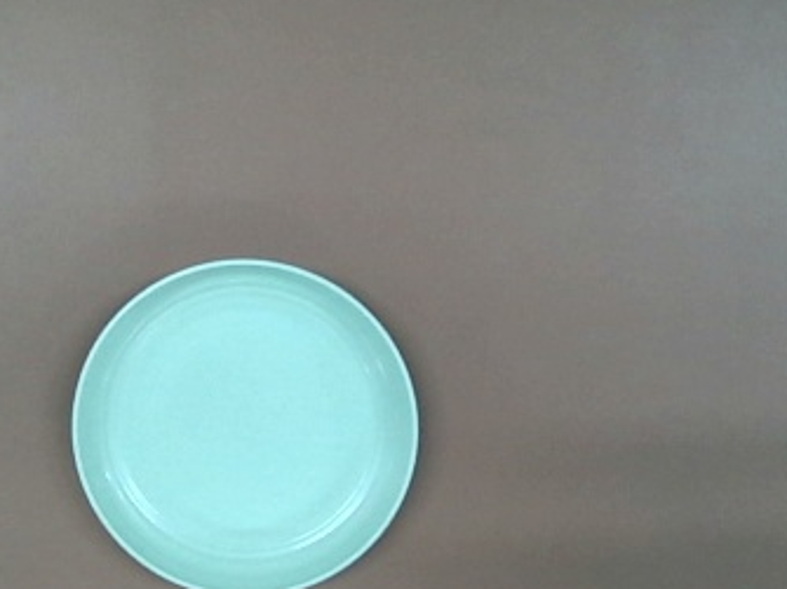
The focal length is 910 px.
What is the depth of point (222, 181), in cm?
52.8
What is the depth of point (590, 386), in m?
0.54
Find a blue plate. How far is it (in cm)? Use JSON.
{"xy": [243, 404], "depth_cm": 54.0}
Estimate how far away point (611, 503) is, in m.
0.55
